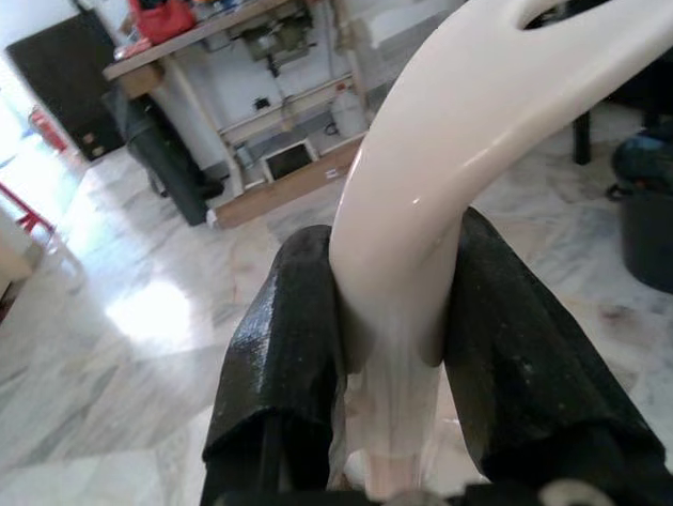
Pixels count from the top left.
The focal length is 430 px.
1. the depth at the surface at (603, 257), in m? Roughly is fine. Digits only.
1.04
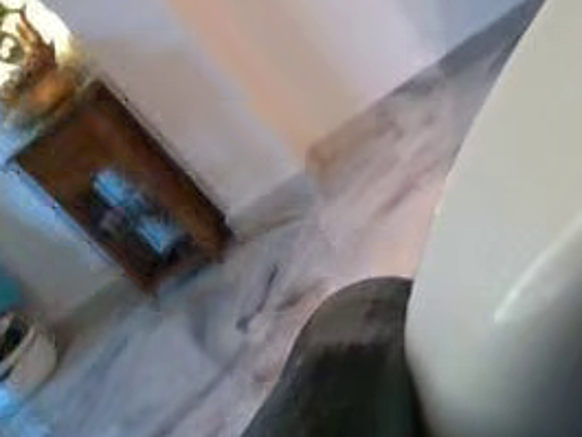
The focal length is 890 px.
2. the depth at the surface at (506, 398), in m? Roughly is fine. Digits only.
0.06
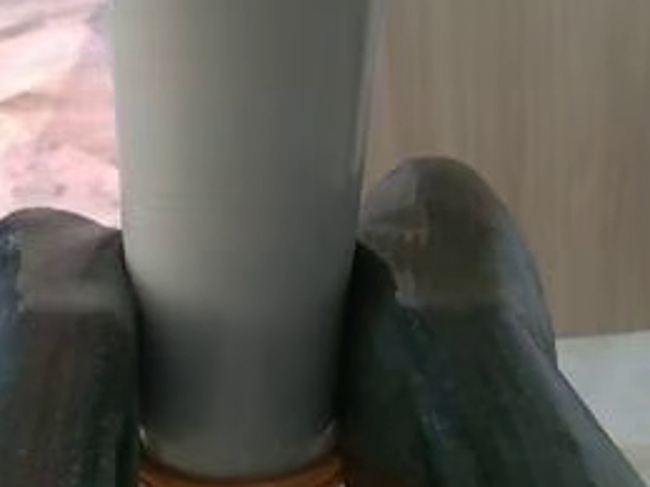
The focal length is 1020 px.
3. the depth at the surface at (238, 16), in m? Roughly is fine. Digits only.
0.07
